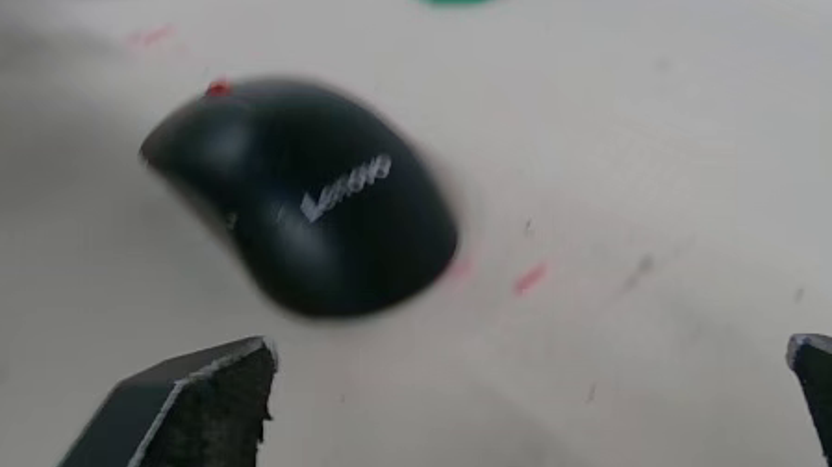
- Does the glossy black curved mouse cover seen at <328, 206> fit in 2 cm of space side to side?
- No.
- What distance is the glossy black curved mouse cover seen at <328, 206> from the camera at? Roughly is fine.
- About 0.19 m from the camera.
